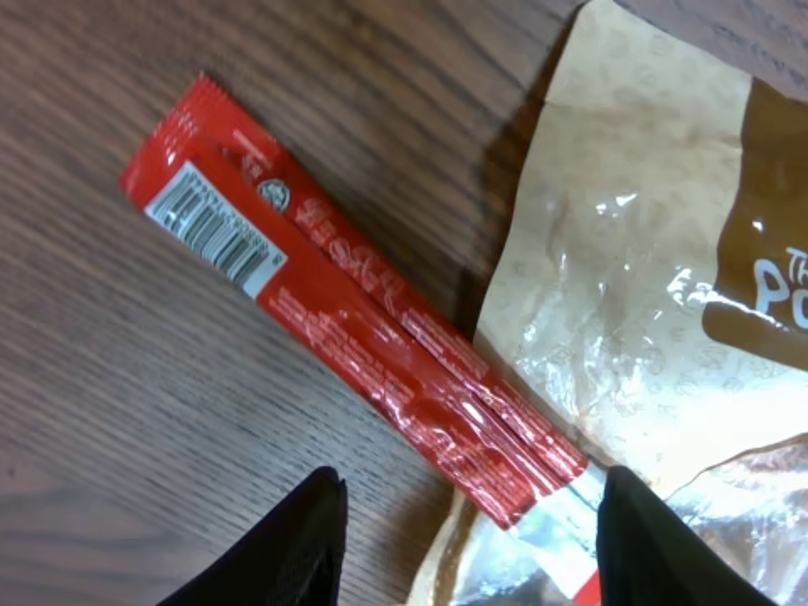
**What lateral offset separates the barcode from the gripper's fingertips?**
Left by 6.2 cm.

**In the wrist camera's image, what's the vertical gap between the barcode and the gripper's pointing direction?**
Up by 3.7 cm.

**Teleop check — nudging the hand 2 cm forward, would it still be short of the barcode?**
Yes.

